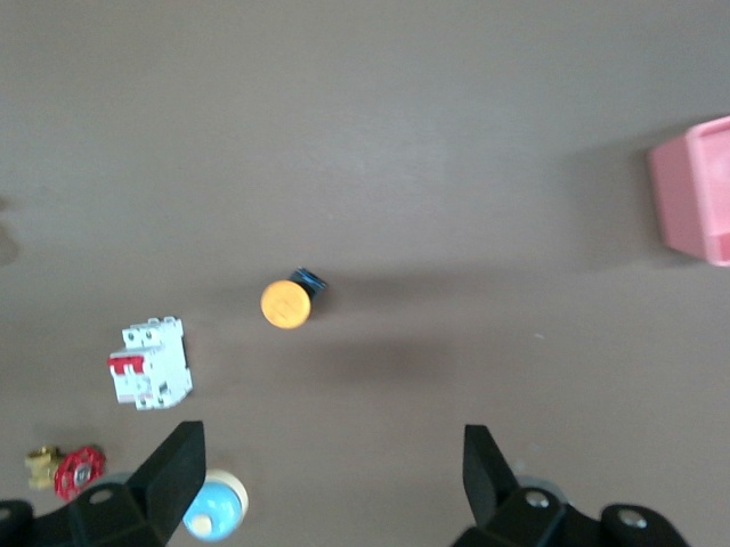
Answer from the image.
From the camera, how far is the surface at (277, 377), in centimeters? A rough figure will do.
I'd say 45 centimeters.

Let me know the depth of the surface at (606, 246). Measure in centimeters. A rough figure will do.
Approximately 41 centimeters.

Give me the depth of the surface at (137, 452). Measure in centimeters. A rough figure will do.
Maybe 47 centimeters.

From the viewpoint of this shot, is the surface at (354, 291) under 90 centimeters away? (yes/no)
Yes

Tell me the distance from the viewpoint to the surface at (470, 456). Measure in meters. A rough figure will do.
The depth is 0.14 meters.

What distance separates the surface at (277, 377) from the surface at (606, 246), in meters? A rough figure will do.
Around 0.34 meters.

